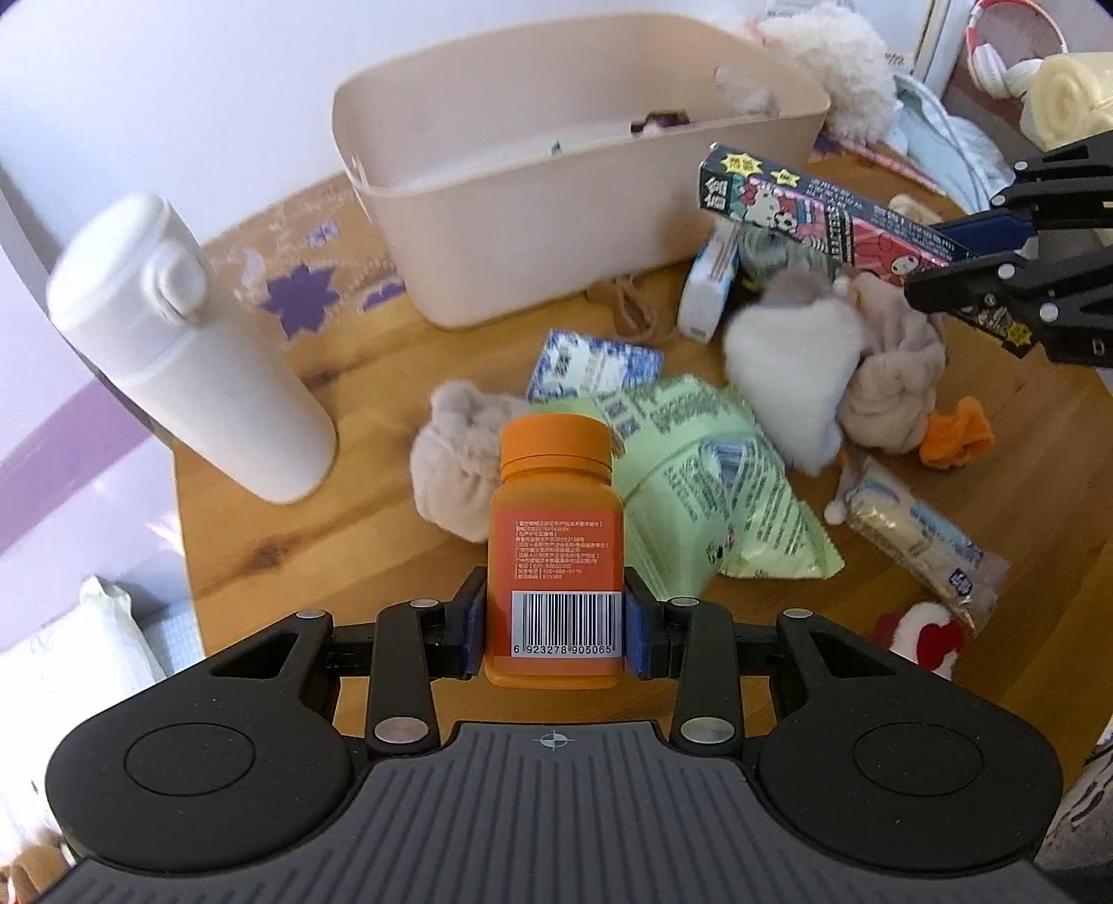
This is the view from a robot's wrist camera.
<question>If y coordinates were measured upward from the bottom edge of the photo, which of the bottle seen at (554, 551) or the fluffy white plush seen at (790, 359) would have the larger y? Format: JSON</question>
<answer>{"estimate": "the fluffy white plush"}</answer>
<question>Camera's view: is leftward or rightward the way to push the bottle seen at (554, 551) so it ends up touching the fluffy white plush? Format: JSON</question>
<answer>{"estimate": "rightward"}</answer>
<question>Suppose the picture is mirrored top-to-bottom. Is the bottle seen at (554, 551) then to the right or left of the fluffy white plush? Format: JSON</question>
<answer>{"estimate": "left"}</answer>
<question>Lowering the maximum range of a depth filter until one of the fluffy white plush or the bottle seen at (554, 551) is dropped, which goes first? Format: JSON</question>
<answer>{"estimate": "the fluffy white plush"}</answer>
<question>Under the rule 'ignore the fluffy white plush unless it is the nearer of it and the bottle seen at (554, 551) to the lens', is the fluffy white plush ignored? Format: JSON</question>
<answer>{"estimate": "yes"}</answer>
